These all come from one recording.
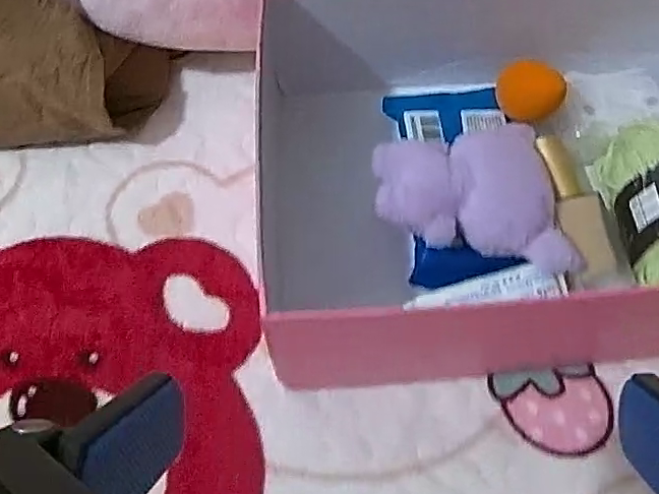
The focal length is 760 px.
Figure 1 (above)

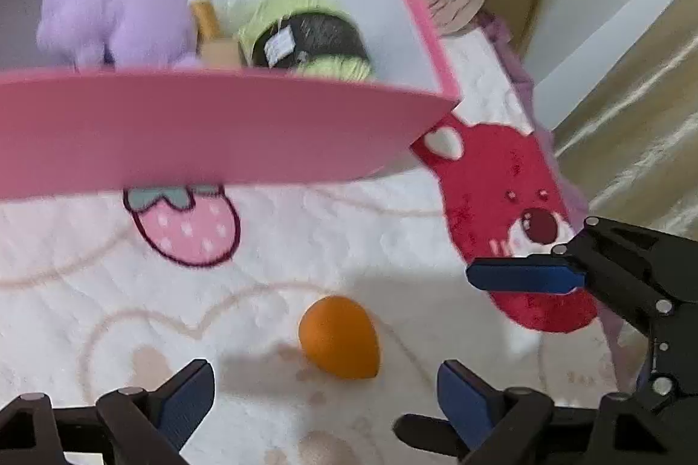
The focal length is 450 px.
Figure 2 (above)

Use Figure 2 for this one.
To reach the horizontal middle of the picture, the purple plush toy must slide right.
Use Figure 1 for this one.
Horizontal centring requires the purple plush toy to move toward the left.
